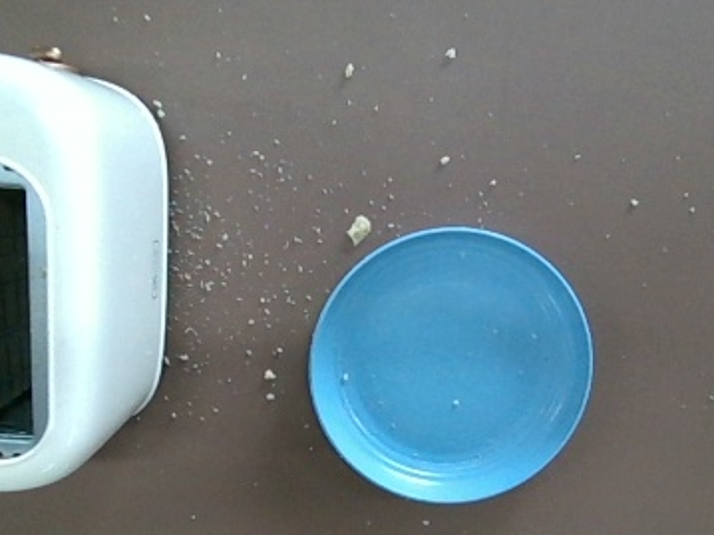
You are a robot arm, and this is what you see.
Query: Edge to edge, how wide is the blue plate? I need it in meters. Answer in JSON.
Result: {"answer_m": 0.199}
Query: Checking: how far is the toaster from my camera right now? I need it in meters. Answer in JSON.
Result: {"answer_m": 0.379}
